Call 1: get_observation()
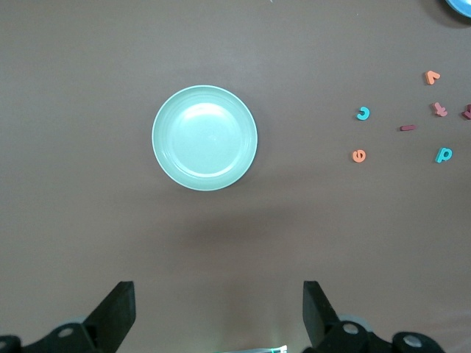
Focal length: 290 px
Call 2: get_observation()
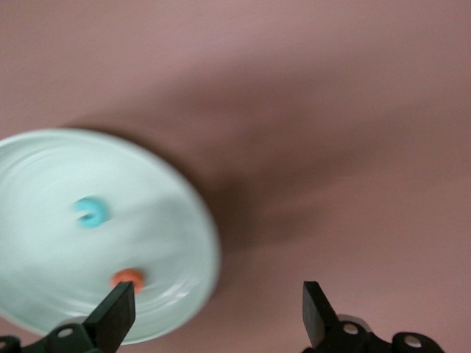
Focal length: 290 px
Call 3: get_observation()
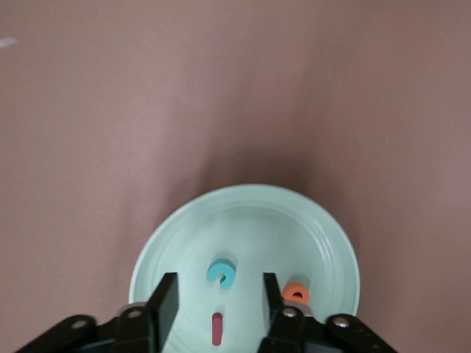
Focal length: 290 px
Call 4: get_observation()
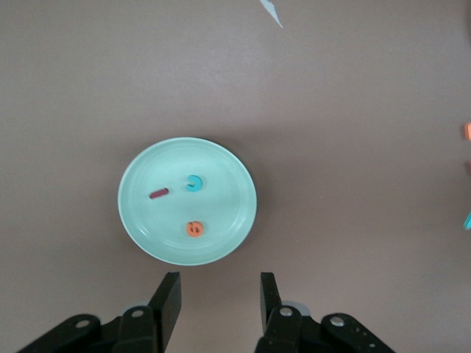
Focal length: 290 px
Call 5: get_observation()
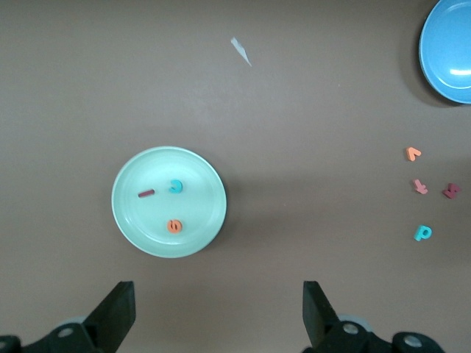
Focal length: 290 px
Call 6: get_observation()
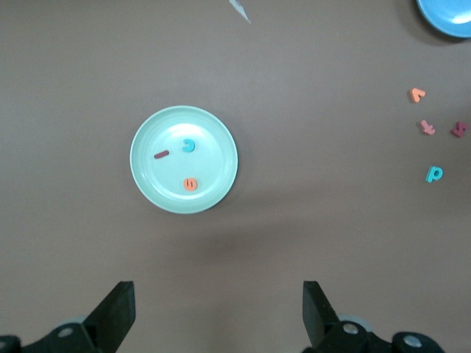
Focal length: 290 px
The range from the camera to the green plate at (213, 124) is 525 millimetres.
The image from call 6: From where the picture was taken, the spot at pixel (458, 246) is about 580 millimetres away.
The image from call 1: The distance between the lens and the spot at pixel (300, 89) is 546 millimetres.
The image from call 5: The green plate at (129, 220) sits 508 millimetres from the camera.
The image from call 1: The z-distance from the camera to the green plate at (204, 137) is 554 millimetres.
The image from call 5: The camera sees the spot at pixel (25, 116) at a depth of 487 millimetres.
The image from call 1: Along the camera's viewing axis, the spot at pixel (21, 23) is 508 millimetres out.
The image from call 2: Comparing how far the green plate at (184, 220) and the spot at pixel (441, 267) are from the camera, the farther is the spot at pixel (441, 267).
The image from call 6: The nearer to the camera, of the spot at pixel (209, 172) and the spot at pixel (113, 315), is the spot at pixel (113, 315).
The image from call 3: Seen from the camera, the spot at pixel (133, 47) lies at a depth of 231 millimetres.
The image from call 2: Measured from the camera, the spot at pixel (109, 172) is 212 millimetres away.
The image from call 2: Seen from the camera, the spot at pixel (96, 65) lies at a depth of 190 millimetres.
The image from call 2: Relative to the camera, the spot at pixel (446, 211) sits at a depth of 244 millimetres.
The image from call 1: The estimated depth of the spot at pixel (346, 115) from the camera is 558 millimetres.
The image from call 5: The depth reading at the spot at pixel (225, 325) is 560 millimetres.
